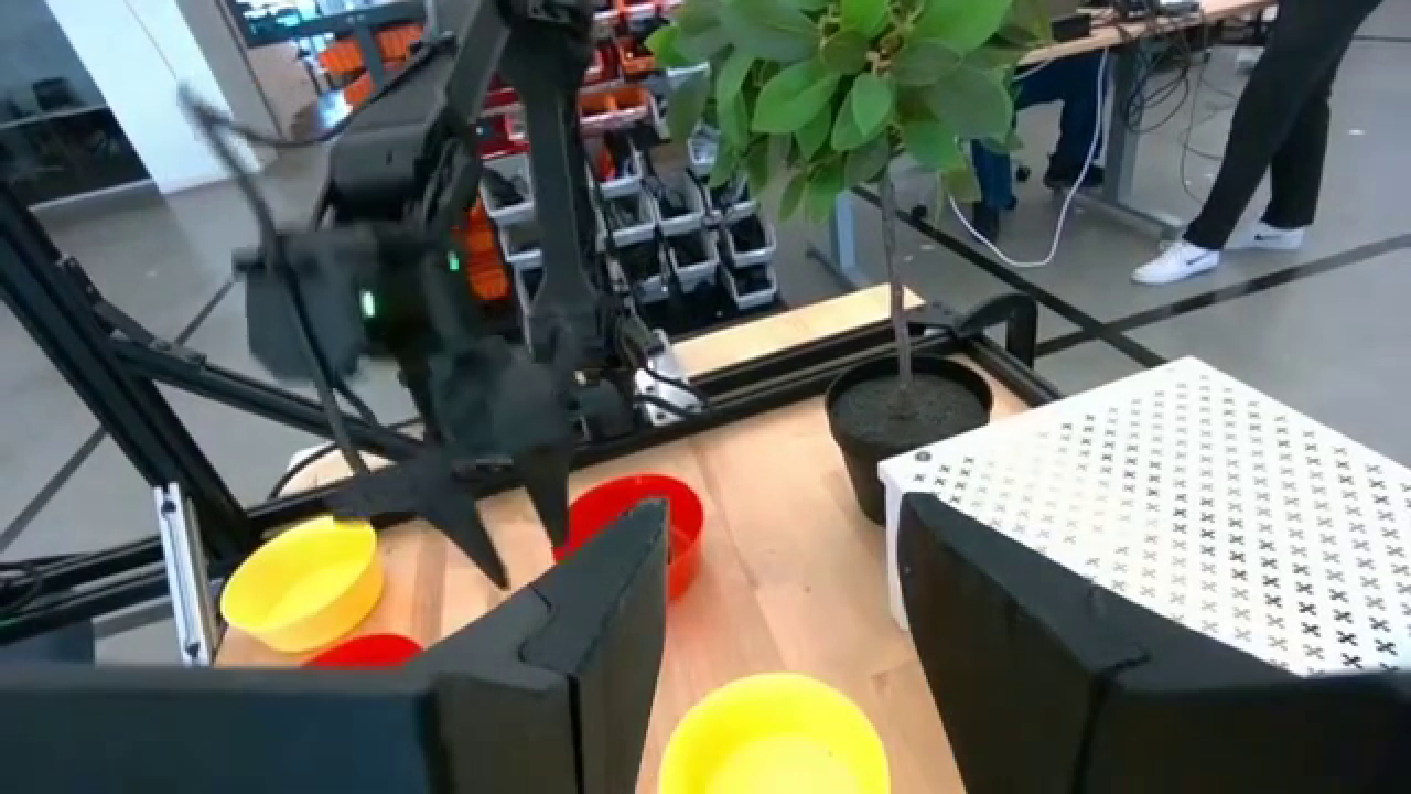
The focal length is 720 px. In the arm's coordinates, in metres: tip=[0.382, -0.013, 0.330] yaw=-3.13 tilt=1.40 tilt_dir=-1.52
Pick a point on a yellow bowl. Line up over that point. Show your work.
Yellow bowl: at (777, 735)
Spot straight below the gripper: below the image
Gap right in the image ~ -0.038 m
Gap up in the image ~ 0.176 m
Image right, in the arm's axes = (cos(yaw), sin(yaw)) = (cos(-3.13), sin(-3.13)) = (-1.000, -0.012)
Image up, in the arm's axes = (-sin(yaw), cos(yaw)) = (0.012, -1.000)
Move = gap right * image right + gap up * image up = -0.038 * (-1.000, -0.012) + 0.176 * (0.012, -1.000) = (0.040, -0.176) m
Target = tip + move = (0.382, -0.013) + (0.040, -0.176) = (0.422, -0.189) m
Distance to move = sqrt(0.040**2 + (-0.176)**2) = 0.180 m
Lined up to begin with (within 0.02 m)? 0.180 >= 0.02, so no
